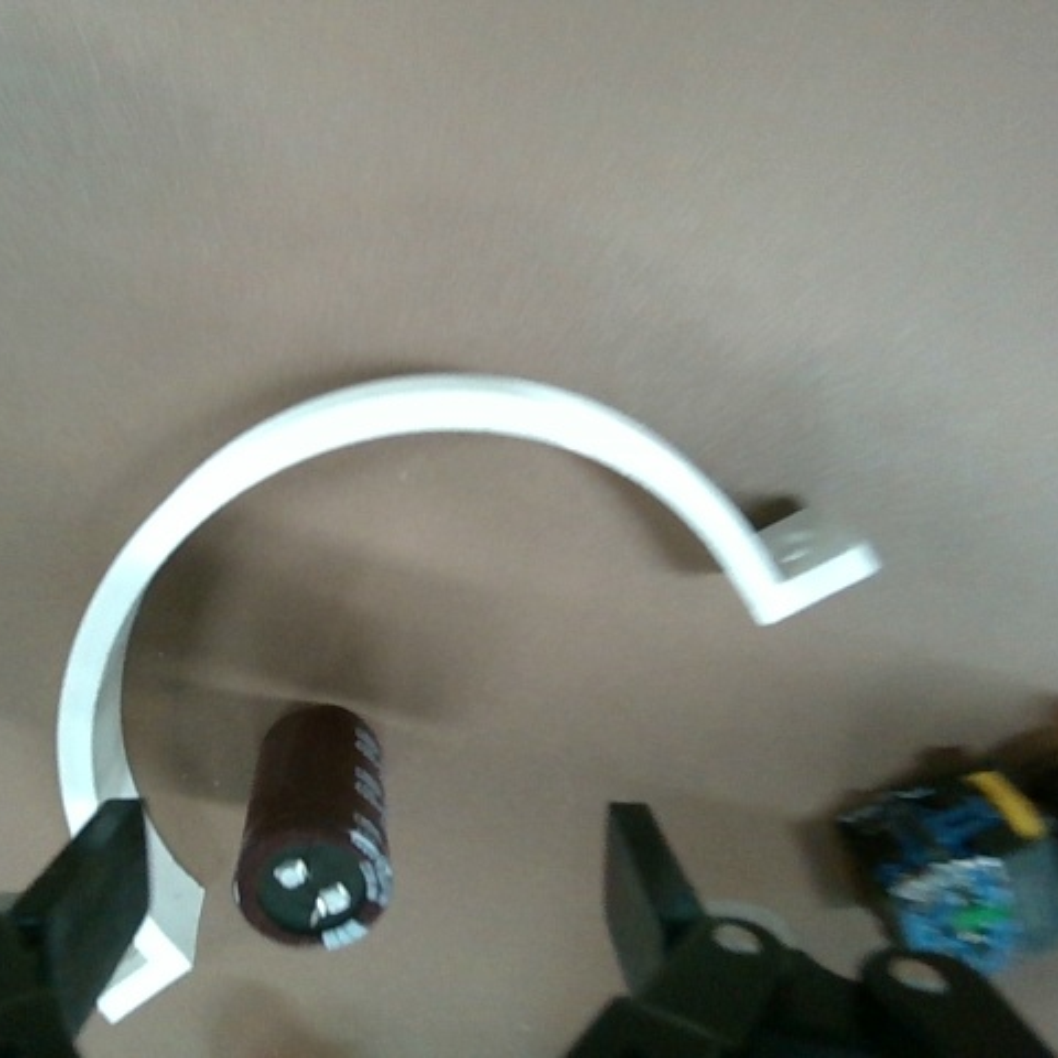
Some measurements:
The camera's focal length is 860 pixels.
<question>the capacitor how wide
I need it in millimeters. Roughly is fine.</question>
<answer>27 mm wide.</answer>
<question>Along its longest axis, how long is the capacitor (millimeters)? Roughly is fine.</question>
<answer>Maybe 50 mm.</answer>
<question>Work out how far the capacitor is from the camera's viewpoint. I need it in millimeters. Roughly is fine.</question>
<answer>Depth: 154 mm.</answer>
